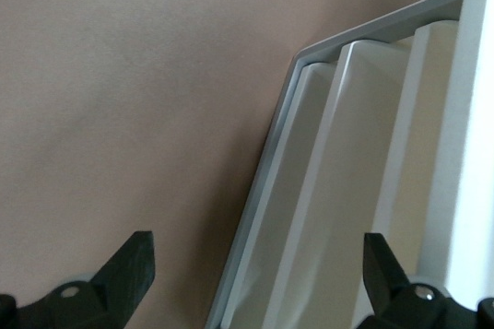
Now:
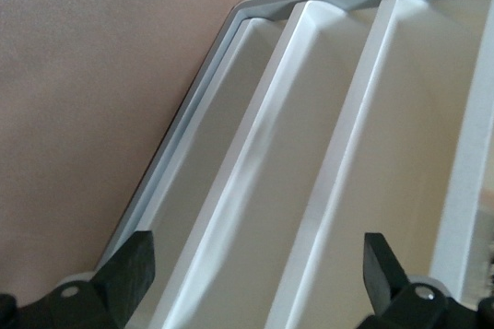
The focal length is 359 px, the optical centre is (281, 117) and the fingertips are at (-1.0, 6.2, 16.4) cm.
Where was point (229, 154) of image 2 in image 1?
[307, 179]
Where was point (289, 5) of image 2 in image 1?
[338, 48]
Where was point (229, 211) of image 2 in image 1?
[312, 231]
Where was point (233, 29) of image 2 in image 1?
[296, 77]
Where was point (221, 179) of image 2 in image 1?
[302, 202]
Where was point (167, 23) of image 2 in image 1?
[239, 86]
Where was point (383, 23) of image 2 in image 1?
[419, 52]
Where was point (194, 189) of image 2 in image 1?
[285, 215]
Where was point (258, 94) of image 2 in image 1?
[321, 130]
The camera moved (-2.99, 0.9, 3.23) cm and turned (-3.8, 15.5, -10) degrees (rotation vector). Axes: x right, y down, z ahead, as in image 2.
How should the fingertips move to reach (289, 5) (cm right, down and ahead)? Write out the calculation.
In image 1: (338, 48)
Lens distortion: small
Corrected for the turn = (338, 48) rotated by (3.8, -15.5, 10) degrees = (254, 26)
Shift in x = 254 - 289 = -35 px
Pixels from centre = 254 - 281 = -27 px
Depth = (focal length * move right - pixels from centre * move ahead) / shift = (359 * (-2.99) - (-27) * 3.23) / (-35) = (-1073.41 - (-87.21)) / (-35) = -986.2 / (-35) = 28.2 cm
Right of the camera = (x - centre x) * depth / focal length = (289 - 281) * 28.2 / 359 = 0.6 cm
Down from the camera = (y - centre y) * depth / focal length = (5 - 117) * 28.2 / 359 = -8.8 cm
Offset = (right, down, depth) - fingertips = (0.6, -8.8, 28.2) - (-1.0, 6.2, 16.4) = (1.6, -15.0, 11.8) cm
Is that point where the fingertips would close? no
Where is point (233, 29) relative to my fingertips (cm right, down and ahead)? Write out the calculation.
In image 1: (296, 77)
Lens distortion: small
Corrected for the turn = (296, 77) rotated by (3.8, -15.5, 10) degrees = (207, 46)
Shift in x = 207 - 233 = -26 px
Pixels from centre = 207 - 281 = -74 px
Depth = (focal length * move right - pixels from centre * move ahead) / shift = (359 * (-2.99) - (-74) * 3.23) / (-26) = (-1073.41 - (-239.02)) / (-26) = -834.39 / (-26) = 32.1 cm
Right of the camera = (x - centre x) * depth / focal length = (233 - 281) * 32.1 / 359 = -4.3 cm
Down from the camera = (y - centre y) * depth / focal length = (29 - 117) * 32.1 / 359 = -7.9 cm
Offset = (right, down, depth) - fingertips = (-4.3, -7.9, 32.1) - (-1.0, 6.2, 16.4) = (-3.3, -14.1, 15.7) cm
Is that point where the fingertips would close? no
